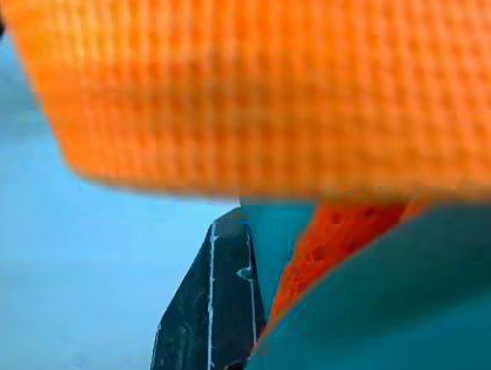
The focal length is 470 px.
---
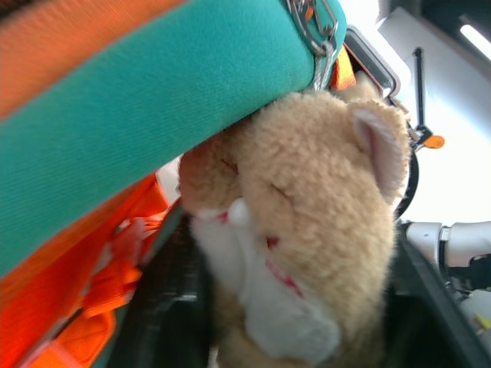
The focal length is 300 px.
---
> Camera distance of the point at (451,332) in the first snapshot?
6.6 cm.
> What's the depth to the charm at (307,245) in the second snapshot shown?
Depth: 5.6 cm.
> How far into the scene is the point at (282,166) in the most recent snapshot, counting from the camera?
Estimated at 6.1 cm.
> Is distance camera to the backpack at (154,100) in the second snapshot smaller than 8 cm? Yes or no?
Yes
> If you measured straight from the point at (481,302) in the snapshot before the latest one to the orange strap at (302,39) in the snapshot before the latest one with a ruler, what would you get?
Somewhere around 4.3 cm.
